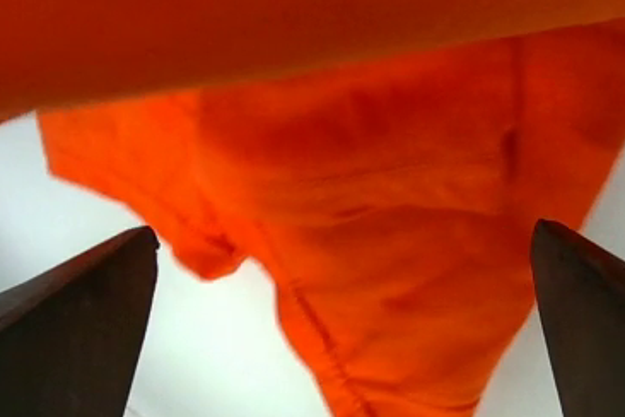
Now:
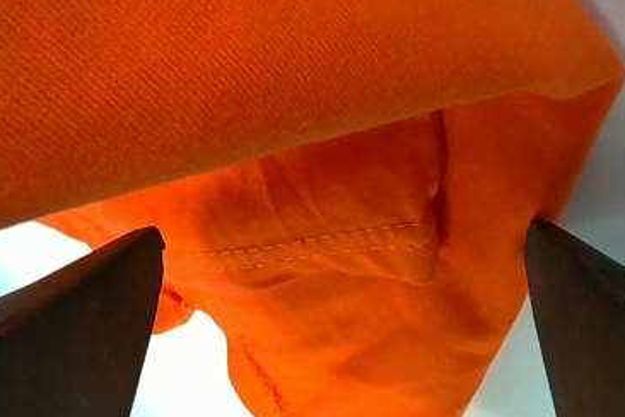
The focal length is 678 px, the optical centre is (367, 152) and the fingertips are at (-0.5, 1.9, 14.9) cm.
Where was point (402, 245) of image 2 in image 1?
[480, 175]
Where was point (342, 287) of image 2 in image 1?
[410, 222]
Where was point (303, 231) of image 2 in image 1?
[384, 162]
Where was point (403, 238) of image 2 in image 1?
[482, 169]
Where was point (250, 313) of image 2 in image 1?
[314, 250]
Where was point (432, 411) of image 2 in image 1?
[485, 340]
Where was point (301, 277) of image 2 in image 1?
[375, 209]
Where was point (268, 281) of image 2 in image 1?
[342, 212]
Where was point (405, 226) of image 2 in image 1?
[484, 158]
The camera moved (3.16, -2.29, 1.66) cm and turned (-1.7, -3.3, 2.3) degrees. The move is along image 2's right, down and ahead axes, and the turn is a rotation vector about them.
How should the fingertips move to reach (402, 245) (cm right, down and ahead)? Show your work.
Match in image 1: (480, 175)
Lens distortion: small
With the camera's turn undone = (480, 175) rotated by (1.7, 3.3, -2.3) degrees = (521, 150)
Shift in x = 521 - 402 = 119 px
Pixels from centre = 521 - 367 = 154 px
Depth = (focal length · move right - pixels from centre · move ahead) / shift = (678 · 3.16 - 154 · 1.66) / 119 = (2142.48 - 255.64) / 119 = 1886.84 / 119 = 15.9 cm
Right of the camera = (x - centre x) · depth / focal length = (402 - 367) · 15.9 / 678 = 0.8 cm
Down from the camera = (y - centre y) · depth / focal length = (245 - 152) · 15.9 / 678 = 2.2 cm
Offset = (right, down, depth) - fingertips = (0.8, 2.2, 15.9) - (-0.5, 1.9, 14.9) = (1.3, 0.3, 1.0) cm
Between the fingers? yes
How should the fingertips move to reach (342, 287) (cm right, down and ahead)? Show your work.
Match in image 1: (410, 222)
Lens distortion: small
With the camera's turn undone = (410, 222) rotated by (1.7, 3.3, -2.3) degrees = (452, 199)
Shift in x = 452 - 342 = 110 px
Pixels from centre = 452 - 367 = 85 px
Depth = (focal length · move right - pixels from centre · move ahead) / shift = (678 · 3.16 - 85 · 1.66) / 110 = (2142.48 - 141.1) / 110 = 2001.38 / 110 = 18.2 cm
Right of the camera = (x - centre x) · depth / focal length = (342 - 367) · 18.2 / 678 = -0.7 cm
Down from the camera = (y - centre y) · depth / focal length = (287 - 152) · 18.2 / 678 = 3.6 cm
Offset = (right, down, depth) - fingertips = (-0.7, 3.6, 18.2) - (-0.5, 1.9, 14.9) = (-0.2, 1.7, 3.3) cm
Between the fingers? no
